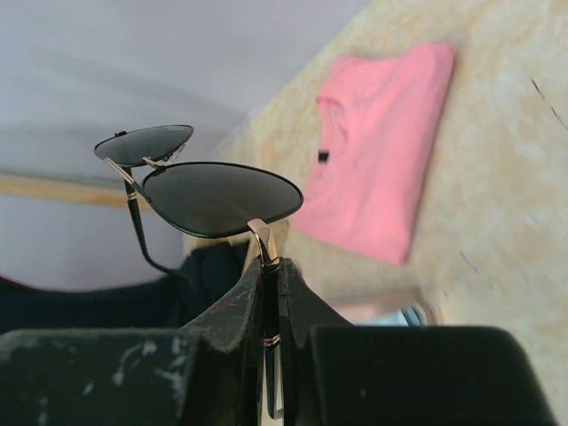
Question: Less than 100 millimeters between the lens and the sunglasses at [222, 197]?
(A) Yes (B) No
Answer: (B)

Question: What depth would a depth sensor at the camera report for the spot at pixel [458, 18]?
(A) 238 millimeters (B) 552 millimeters (C) 156 millimeters (D) 362 millimeters
Answer: (D)

Question: 200 millimeters — is the spot at pixel [454, 322] closer than that to the camera?
(A) Yes (B) No
Answer: (B)

Question: What's the distance to the spot at pixel [147, 33] from the camera position?
(A) 305 millimeters (B) 503 millimeters
Answer: (B)

Question: Depth check: which is nearer the camera, the spot at pixel [498, 37] or the spot at pixel [562, 154]?
(A) the spot at pixel [498, 37] (B) the spot at pixel [562, 154]
Answer: (B)

Question: How far is the spot at pixel [498, 37] from the sunglasses at [222, 197]?
(A) 156 millimeters (B) 341 millimeters (C) 743 millimeters
Answer: (B)

